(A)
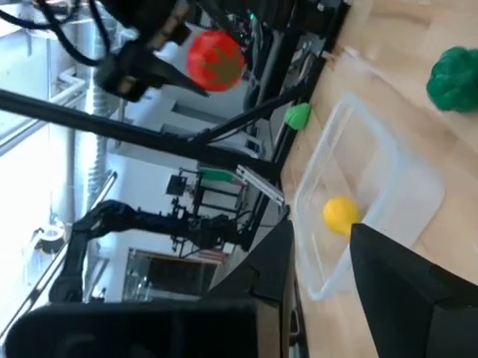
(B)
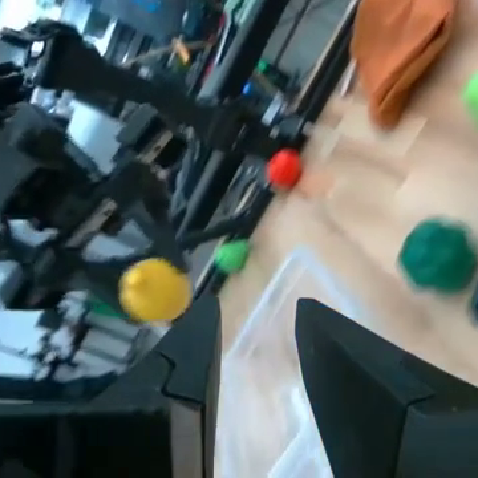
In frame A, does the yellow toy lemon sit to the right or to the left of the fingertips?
right
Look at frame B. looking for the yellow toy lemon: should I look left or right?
left
